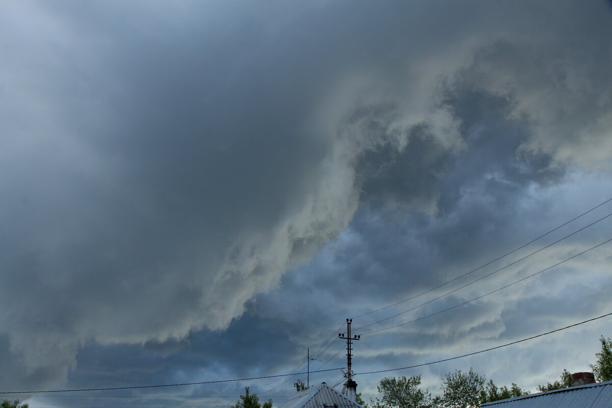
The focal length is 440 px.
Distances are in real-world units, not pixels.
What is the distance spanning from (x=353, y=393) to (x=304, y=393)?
582cm

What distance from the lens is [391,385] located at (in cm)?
6888

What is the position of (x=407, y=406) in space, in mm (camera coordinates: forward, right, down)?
(66875, 15414, 30866)

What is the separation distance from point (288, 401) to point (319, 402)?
11.0 meters

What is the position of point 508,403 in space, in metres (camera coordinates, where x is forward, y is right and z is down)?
(29.38, 13.56, 13.35)

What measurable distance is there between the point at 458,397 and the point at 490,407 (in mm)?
41124

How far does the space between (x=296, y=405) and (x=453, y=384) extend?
40950 millimetres

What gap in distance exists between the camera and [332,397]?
37406 mm

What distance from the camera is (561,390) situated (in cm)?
2528

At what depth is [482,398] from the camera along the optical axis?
69438 mm

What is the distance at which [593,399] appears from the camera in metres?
22.2

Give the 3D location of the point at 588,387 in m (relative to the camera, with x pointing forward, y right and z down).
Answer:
(23.45, 15.10, 9.82)

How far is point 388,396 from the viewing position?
68.1 m

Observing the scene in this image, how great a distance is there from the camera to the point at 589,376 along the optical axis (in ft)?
90.8

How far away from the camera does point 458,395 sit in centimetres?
6819

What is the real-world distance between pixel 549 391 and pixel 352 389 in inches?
880

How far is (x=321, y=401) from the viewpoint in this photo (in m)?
36.8
